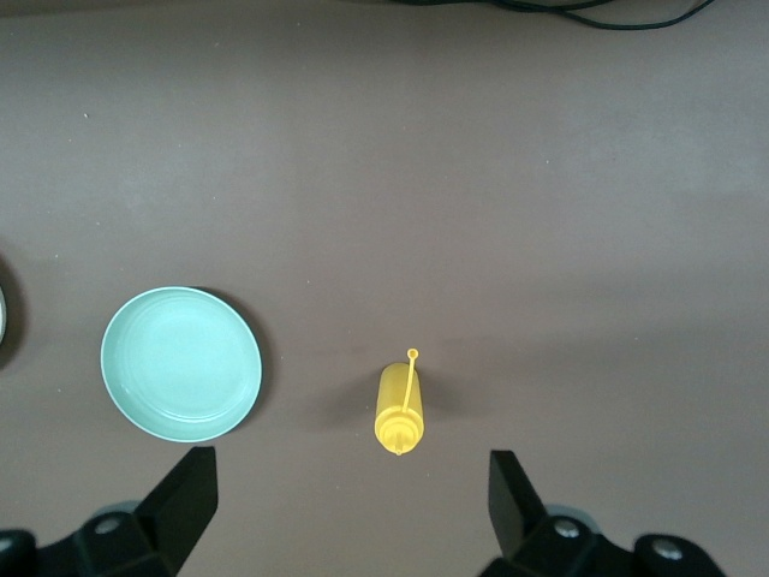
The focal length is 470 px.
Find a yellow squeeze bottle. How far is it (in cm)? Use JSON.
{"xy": [399, 426], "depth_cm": 44.0}
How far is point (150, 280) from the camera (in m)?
0.572
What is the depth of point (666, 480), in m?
0.602
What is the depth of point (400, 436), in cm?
44.1
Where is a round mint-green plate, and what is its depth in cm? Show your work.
Pixel: (180, 354)
Edges: (101, 364), (261, 364)
Size in pixels = 261 - 101 = 160 px
Physical size ≈ 19.7 cm
Depth = focal length * physical size / size in pixels = 470 * 19.7 / 160 = 57.9 cm
